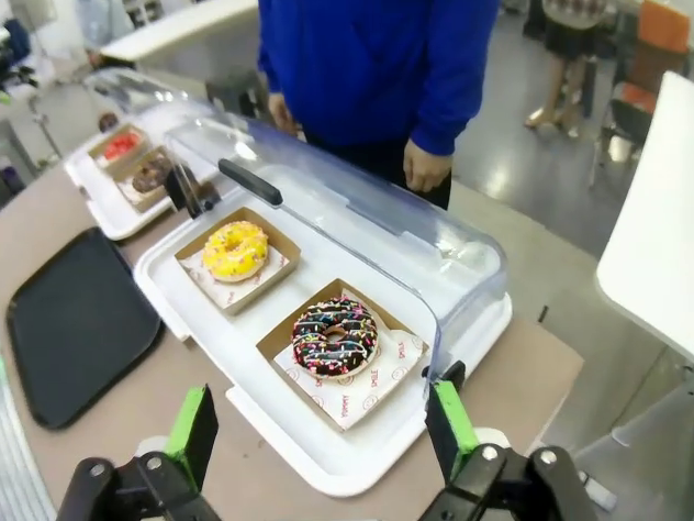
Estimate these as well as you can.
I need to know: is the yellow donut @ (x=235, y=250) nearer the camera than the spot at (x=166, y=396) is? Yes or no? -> No.
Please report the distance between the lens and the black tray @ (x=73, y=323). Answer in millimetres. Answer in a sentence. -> It's about 513 millimetres away.
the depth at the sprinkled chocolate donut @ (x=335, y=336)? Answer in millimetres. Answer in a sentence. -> The depth is 418 millimetres.
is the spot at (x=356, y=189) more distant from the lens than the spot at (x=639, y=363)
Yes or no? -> No.
